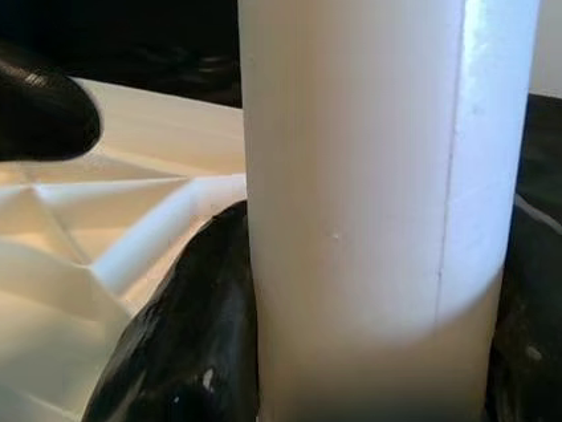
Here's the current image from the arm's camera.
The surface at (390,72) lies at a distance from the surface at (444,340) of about 3 cm.
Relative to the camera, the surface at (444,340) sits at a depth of 7 cm.
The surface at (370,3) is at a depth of 5 cm.
